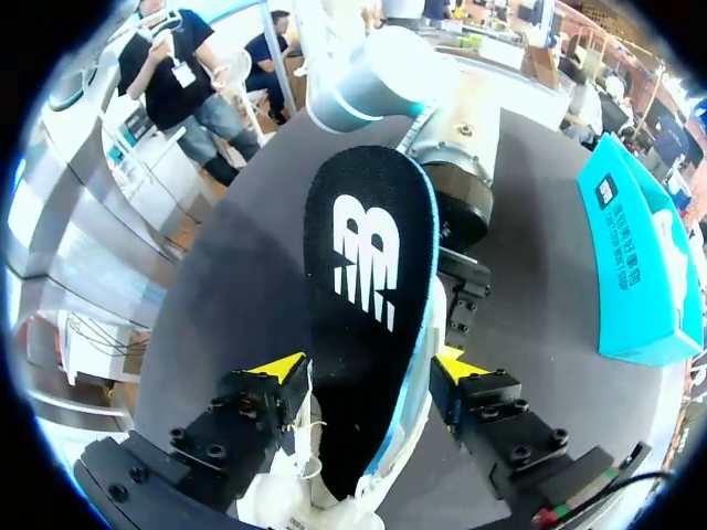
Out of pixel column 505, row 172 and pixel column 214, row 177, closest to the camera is pixel column 505, row 172.
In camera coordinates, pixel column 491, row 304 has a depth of 0.235 m.
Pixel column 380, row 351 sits 0.106 m from the camera.
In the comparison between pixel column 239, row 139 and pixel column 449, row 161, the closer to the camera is pixel column 449, row 161.
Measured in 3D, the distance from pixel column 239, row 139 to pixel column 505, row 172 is 1.201 m.
